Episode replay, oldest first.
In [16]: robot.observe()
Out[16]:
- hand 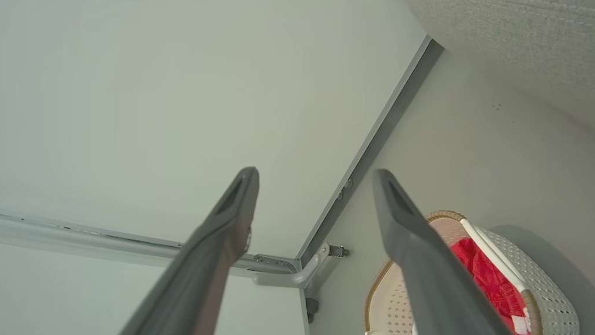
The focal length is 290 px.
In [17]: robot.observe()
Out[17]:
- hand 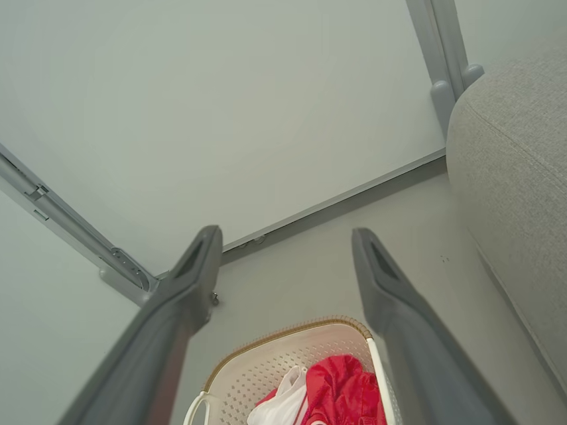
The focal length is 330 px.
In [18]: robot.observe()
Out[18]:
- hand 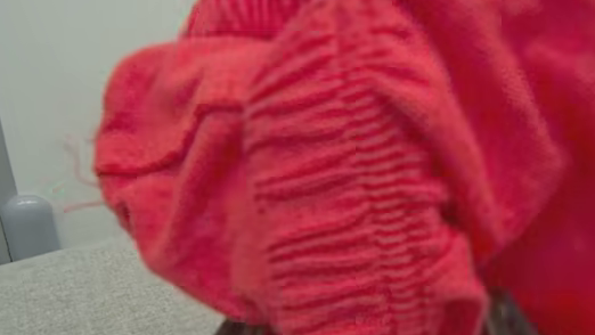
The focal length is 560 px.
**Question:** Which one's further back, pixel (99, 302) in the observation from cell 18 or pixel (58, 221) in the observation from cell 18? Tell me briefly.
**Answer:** Pixel (58, 221) in the observation from cell 18 is more distant.

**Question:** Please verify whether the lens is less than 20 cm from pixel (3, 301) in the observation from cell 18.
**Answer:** No

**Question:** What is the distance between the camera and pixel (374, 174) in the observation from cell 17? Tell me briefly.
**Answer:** 81.2 cm or so.

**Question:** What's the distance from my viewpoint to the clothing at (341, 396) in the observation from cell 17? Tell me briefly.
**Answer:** Approximately 46.8 cm.

